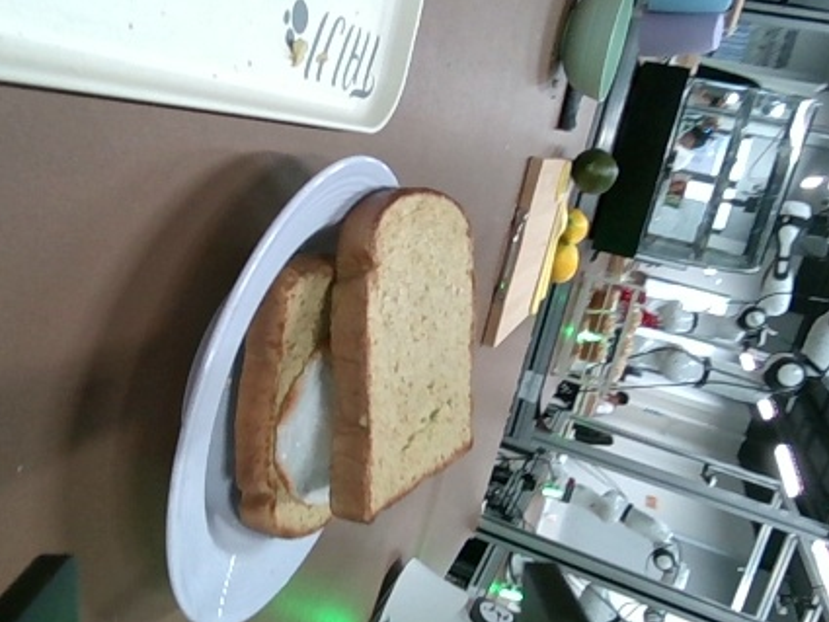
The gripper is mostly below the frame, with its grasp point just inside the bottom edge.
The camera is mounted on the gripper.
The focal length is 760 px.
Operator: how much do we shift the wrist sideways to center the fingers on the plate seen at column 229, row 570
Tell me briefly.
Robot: My estimate is 43 mm to the left.
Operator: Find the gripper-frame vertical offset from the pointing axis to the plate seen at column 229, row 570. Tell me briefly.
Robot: The gripper should go 63 mm down.
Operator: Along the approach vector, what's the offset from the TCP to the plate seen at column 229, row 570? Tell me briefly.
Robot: 161 mm ahead.
